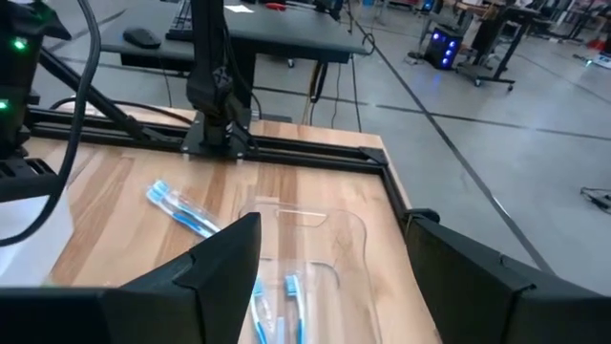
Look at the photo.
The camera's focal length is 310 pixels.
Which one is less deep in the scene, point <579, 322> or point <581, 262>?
point <579, 322>
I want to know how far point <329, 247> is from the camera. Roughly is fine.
approx. 0.5 meters
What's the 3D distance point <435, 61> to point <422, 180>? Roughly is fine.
approx. 3.0 meters
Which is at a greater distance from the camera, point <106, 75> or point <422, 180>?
point <106, 75>
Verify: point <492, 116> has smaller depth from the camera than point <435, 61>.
yes
